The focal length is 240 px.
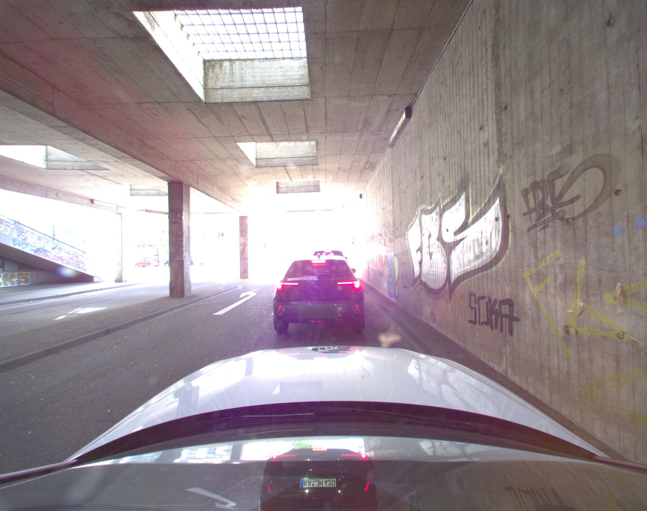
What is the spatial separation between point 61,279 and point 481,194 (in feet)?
74.0

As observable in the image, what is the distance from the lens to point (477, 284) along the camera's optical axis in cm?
331

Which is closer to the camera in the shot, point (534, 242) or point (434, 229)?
point (534, 242)

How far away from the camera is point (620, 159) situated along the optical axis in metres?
1.69

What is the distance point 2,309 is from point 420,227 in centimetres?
1324

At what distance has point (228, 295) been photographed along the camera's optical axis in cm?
947

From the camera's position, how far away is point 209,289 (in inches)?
421

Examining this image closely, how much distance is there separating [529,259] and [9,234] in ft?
63.4

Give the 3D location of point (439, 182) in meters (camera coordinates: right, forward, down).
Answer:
(2.00, 4.35, -1.26)

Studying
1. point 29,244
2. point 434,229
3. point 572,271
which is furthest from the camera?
point 29,244

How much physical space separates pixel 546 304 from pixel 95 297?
552 inches

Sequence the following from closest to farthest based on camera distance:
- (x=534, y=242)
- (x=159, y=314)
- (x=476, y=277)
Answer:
(x=534, y=242) < (x=476, y=277) < (x=159, y=314)

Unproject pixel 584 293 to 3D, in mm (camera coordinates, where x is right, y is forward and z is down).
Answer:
(2049, 1936, 307)

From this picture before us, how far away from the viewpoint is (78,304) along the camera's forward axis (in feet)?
27.9

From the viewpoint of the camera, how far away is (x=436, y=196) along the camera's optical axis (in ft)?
14.7

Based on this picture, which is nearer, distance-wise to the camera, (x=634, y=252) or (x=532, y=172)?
(x=634, y=252)

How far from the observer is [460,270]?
3.71 meters

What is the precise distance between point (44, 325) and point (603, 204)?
9.60 meters

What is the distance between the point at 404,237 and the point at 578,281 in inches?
176

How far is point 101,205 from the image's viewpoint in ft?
46.5

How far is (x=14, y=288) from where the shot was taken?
40.5 ft

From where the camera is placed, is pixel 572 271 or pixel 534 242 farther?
pixel 534 242

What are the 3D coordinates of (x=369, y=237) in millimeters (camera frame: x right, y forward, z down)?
(1970, 11518, -798)
